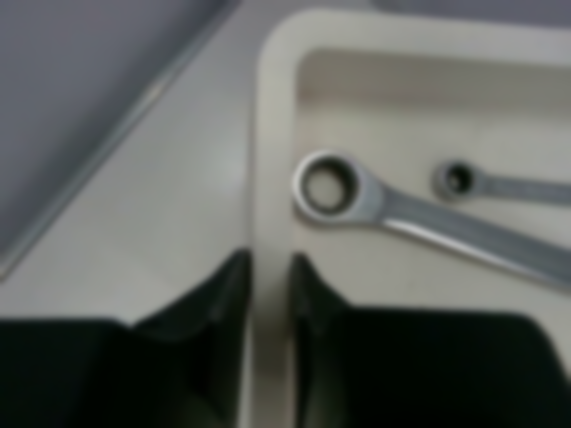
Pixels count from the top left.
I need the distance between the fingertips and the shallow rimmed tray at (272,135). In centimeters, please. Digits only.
5.4

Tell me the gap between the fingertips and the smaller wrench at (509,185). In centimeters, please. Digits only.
11.2

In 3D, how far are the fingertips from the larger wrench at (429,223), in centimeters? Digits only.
7.0

